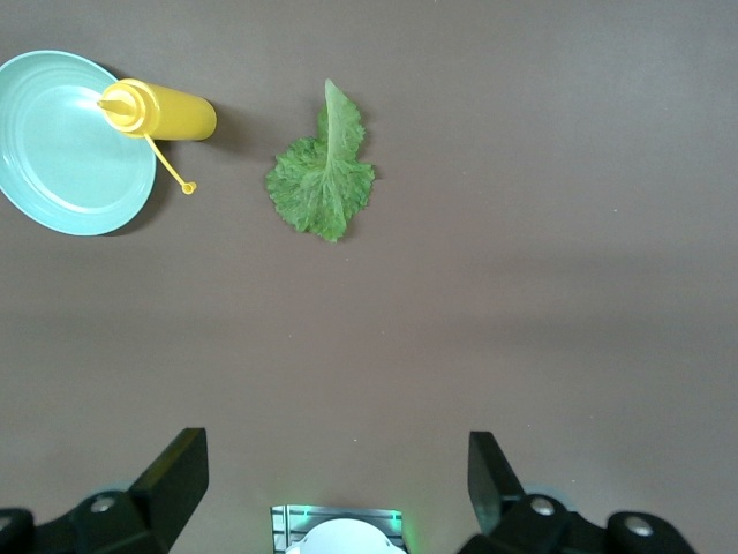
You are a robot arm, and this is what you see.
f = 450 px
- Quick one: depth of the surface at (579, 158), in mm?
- 505 mm.
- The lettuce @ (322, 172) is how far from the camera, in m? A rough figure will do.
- 0.50 m, roughly.
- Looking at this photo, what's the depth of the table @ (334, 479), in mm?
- 651 mm or so.
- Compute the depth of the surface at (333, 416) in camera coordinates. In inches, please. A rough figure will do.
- 24 in, roughly.
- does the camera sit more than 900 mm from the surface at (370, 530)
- no
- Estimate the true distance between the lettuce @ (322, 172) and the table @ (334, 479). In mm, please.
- That's roughly 439 mm.
